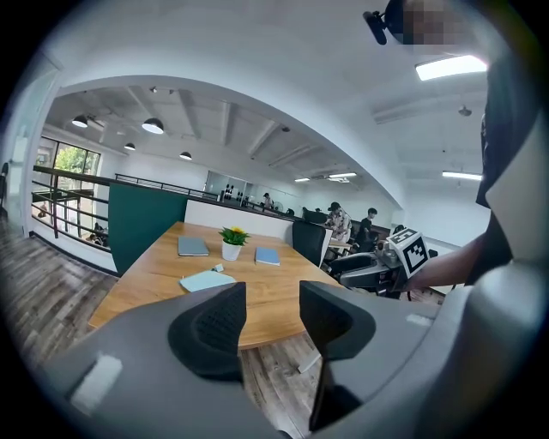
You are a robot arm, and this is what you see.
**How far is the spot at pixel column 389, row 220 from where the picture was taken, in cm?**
357.5 cm

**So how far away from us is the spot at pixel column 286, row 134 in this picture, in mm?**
3692 mm

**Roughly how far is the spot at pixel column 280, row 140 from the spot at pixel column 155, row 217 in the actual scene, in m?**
4.442 m

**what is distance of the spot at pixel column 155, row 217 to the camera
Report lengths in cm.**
85.2 cm

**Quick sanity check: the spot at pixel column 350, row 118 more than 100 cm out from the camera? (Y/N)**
Y

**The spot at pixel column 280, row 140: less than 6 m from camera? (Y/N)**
Y

